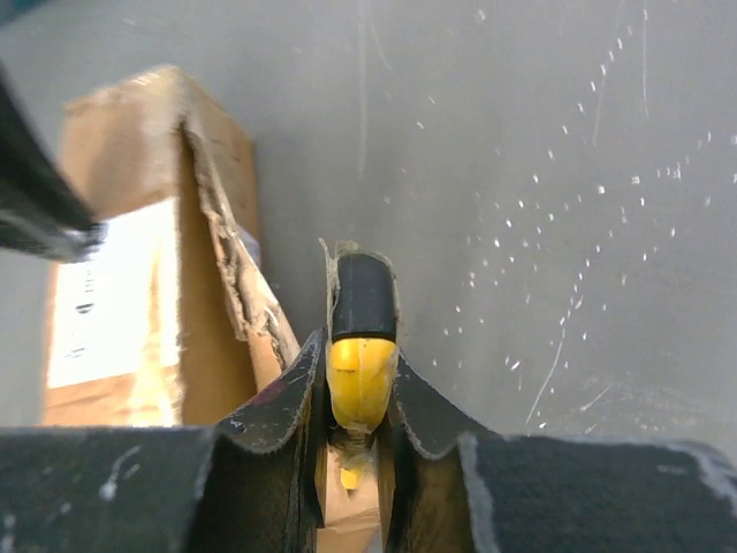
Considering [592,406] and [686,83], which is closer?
[592,406]

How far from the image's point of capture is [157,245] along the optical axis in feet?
0.633

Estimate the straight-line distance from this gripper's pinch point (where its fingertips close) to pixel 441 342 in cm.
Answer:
8.4

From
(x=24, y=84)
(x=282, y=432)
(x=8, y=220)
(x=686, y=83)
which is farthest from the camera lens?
(x=24, y=84)

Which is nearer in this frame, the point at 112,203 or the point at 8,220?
the point at 8,220

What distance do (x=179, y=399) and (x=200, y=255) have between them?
6.6cm

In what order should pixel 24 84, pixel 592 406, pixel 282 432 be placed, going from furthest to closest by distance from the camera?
pixel 24 84
pixel 592 406
pixel 282 432

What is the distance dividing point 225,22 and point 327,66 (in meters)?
0.102

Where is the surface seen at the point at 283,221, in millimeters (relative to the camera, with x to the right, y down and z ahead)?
(-50, -35, 267)

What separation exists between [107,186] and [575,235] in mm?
226

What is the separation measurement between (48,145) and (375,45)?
0.266 meters

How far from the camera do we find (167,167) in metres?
0.207

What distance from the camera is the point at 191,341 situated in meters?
0.185

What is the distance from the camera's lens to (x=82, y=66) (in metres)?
0.362

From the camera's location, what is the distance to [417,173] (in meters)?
0.251

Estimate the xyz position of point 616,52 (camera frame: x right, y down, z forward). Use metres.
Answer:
(0.132, -0.121, 0.236)

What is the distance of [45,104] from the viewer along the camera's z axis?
0.362 metres

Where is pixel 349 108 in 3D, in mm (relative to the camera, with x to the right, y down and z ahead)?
(-12, -105, 276)

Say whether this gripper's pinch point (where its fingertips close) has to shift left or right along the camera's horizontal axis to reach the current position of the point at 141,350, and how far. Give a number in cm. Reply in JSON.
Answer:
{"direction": "left", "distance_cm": 8.9}

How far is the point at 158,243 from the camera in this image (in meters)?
0.193

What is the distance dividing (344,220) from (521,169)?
0.098 metres

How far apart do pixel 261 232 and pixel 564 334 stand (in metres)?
0.175

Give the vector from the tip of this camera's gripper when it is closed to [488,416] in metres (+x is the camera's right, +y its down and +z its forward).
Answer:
(0.059, 0.042, 0.058)

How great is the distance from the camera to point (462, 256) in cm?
23.1

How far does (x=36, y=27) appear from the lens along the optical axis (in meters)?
0.395

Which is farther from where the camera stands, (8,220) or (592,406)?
(592,406)

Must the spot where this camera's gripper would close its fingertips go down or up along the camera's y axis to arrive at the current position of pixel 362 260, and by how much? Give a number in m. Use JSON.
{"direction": "up", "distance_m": 0.025}
